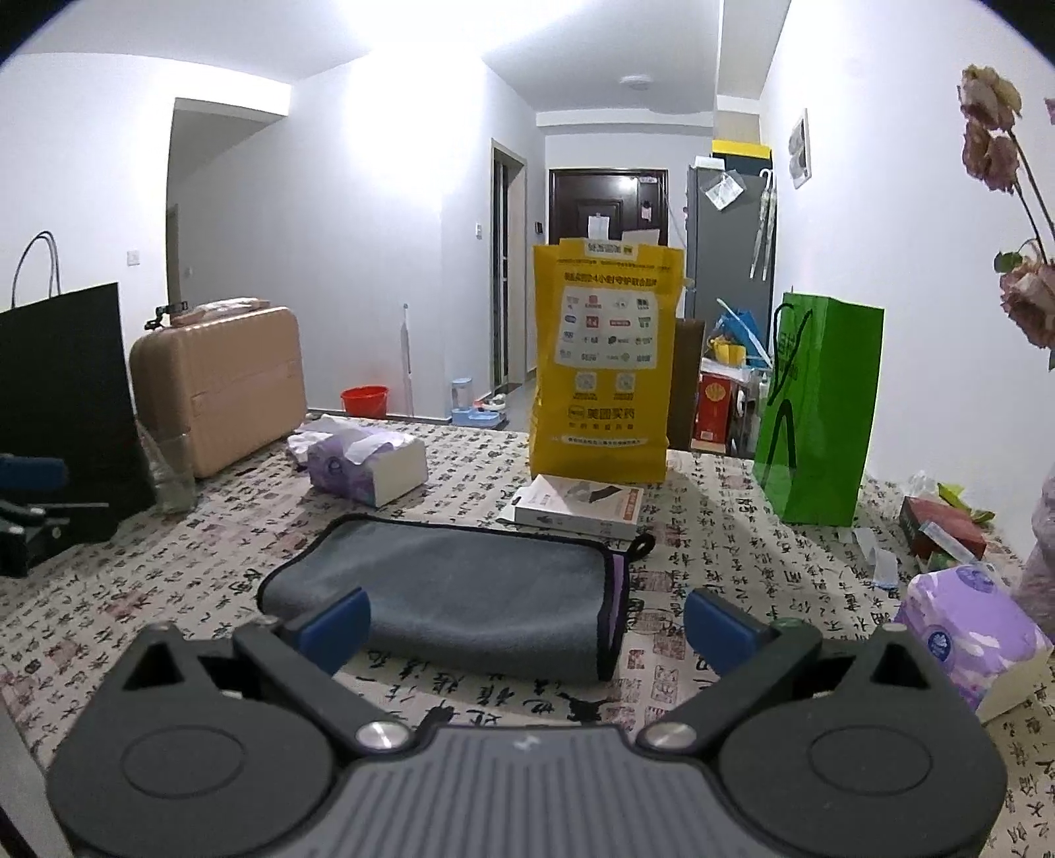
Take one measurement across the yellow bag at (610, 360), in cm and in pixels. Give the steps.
Physical size ≈ 16.5 cm
Edge pixels: (538, 356), (671, 365)
Size in pixels = √((671 − 538)² + (365 − 356)²) = 133 px
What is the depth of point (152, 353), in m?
0.530
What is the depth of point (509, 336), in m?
4.173
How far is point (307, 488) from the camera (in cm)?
62.1
